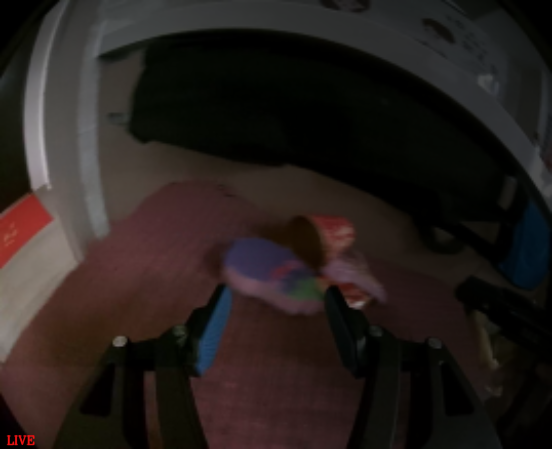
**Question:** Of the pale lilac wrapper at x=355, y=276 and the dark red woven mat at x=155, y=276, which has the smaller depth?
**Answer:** dark red woven mat

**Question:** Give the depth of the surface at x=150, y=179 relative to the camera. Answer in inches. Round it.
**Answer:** 15

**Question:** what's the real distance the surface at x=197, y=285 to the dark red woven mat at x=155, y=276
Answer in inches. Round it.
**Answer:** 2

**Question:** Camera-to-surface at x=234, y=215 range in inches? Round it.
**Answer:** 12

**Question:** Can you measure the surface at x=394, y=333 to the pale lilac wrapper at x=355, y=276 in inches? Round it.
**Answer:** 4

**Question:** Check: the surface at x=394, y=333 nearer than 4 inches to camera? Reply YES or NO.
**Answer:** NO

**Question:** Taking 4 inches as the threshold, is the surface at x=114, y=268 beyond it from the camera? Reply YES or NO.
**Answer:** YES

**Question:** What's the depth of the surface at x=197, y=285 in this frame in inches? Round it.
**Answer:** 8

